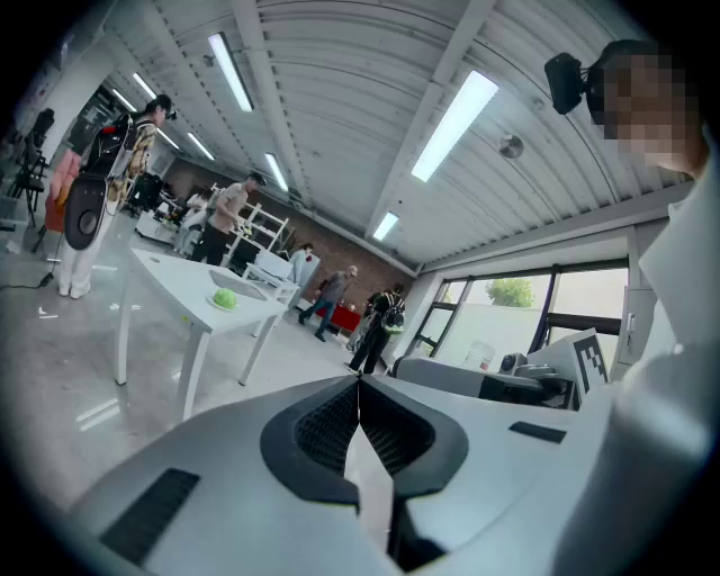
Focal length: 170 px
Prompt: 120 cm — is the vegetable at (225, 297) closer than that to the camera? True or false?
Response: True.

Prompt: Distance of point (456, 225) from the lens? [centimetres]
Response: 243.7 cm.

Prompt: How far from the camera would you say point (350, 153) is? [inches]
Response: 83.6 in.

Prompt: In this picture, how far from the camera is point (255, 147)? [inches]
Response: 110.3 in.

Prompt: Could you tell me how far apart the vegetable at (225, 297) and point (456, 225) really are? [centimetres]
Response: 301.1 cm.

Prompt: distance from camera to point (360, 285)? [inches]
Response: 187.2 in.

